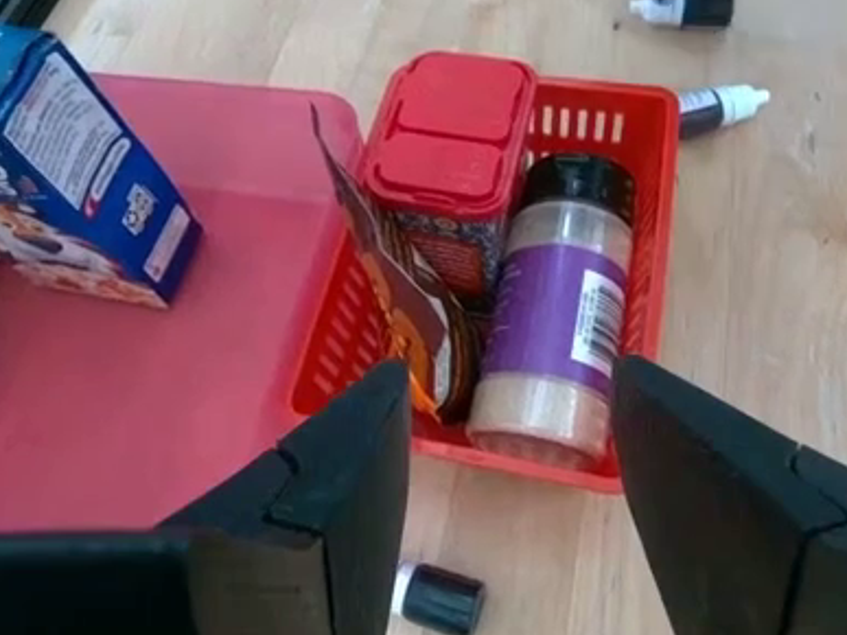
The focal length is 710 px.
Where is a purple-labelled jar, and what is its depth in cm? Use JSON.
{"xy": [537, 421], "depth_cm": 22.2}
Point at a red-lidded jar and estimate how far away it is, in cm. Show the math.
Pixel: (441, 165)
Endpoints: (421, 253), (467, 55)
Span in pixels = sqrt((467 - 421)^2 + (253 - 55)^2) = 203 px
Real span ≈ 7.2 cm
Depth = focal length * real span / span in pixels = 710 * 7.2 / 203 = 25.2 cm
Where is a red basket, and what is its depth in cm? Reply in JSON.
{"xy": [611, 119], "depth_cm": 27.9}
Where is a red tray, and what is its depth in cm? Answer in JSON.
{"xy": [123, 395], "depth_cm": 29.7}
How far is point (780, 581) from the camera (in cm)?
6.2
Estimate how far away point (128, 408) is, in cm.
29.4
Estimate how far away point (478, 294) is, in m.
0.26
